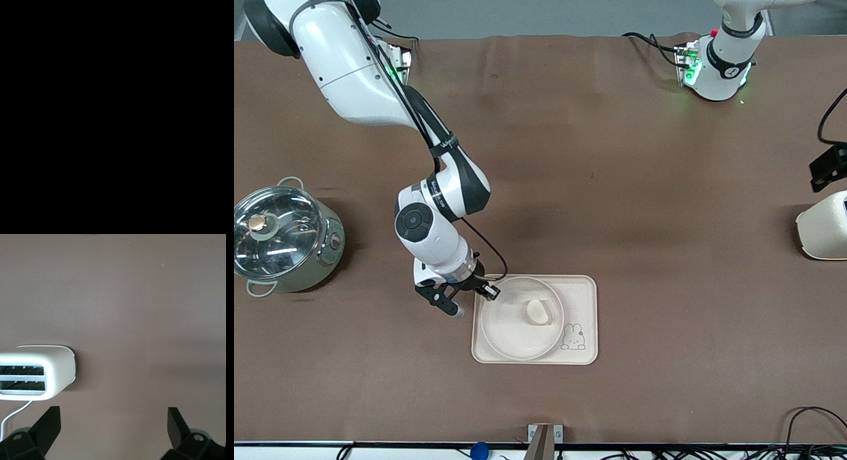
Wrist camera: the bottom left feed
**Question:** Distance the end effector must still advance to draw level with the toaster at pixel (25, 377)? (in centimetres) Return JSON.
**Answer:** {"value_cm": 30.9}

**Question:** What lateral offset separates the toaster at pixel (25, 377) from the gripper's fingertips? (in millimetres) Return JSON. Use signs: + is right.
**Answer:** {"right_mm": -253}

